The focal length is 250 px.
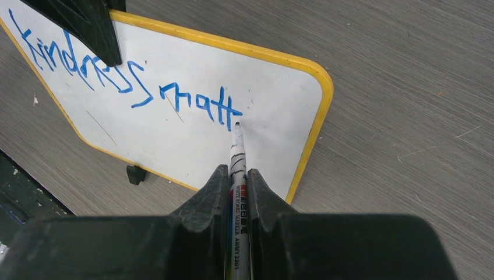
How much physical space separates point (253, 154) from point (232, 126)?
0.108ft

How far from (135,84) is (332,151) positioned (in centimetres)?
23.7

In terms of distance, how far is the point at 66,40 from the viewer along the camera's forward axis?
8.20 inches

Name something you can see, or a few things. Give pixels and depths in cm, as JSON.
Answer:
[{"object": "whiteboard marker", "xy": [237, 169], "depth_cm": 13.5}]

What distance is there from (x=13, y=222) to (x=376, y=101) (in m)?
0.558

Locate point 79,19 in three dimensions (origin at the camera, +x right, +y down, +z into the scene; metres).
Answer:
(-0.114, -0.085, 0.172)

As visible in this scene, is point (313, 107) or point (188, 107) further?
point (188, 107)

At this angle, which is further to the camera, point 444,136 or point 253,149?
point 444,136

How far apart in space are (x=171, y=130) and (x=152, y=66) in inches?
2.86

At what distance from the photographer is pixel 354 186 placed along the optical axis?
1.016 ft

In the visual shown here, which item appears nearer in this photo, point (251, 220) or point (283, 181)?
point (251, 220)

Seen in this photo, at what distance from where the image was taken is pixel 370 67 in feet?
1.037

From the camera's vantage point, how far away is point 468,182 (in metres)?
0.288

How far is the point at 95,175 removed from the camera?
373 millimetres

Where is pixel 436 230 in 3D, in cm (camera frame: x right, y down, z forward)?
(22.5, 10.2, 29.1)

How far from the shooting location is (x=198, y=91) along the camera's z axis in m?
0.192

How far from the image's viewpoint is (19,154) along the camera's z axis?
40.1 centimetres

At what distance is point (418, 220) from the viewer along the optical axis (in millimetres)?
35
